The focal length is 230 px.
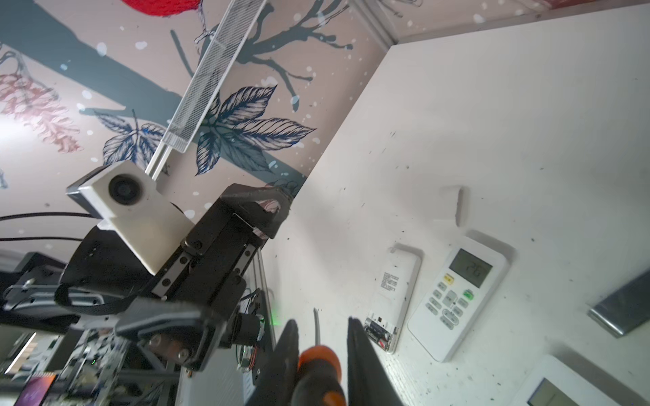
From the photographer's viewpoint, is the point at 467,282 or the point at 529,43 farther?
the point at 529,43

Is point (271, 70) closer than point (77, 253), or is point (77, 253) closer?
point (77, 253)

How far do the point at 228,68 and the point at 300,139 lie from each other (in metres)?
0.28

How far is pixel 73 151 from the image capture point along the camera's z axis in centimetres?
55.5

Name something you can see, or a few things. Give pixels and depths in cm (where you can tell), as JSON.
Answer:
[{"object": "dark batteries", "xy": [378, 330], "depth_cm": 31.6}, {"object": "white remote control", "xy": [390, 292], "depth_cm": 32.0}, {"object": "screwdriver", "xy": [318, 369]}]

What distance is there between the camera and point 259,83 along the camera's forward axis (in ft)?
2.04

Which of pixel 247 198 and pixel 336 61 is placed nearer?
pixel 247 198

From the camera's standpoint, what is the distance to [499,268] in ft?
0.78

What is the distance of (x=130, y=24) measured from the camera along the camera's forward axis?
1.631ft

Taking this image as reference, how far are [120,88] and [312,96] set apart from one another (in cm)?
46.9

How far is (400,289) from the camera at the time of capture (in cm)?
31.2

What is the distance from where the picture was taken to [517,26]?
1.164ft

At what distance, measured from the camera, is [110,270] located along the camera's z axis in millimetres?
214

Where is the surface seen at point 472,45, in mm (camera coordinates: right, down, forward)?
(267, -261, 412)

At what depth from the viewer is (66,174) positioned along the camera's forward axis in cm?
56.8

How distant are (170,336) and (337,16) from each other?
730 mm

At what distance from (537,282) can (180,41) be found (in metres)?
0.76

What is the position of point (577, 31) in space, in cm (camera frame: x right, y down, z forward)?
(31.9, -19.8, 28.7)
